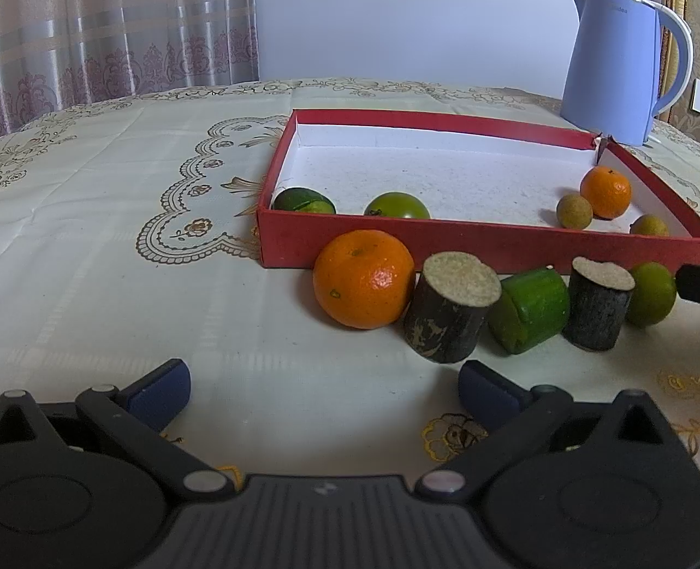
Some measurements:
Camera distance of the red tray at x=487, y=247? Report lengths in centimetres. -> It's roughly 19.6 cm from the lens.
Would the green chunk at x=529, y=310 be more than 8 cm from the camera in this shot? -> Yes.
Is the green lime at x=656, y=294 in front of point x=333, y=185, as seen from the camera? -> Yes.
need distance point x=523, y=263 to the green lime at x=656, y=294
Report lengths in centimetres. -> Around 7.8 cm.
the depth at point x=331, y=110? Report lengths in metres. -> It's roughly 0.332 m from the lens.
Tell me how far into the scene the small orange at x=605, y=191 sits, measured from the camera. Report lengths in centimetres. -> About 25.6 cm from the camera.
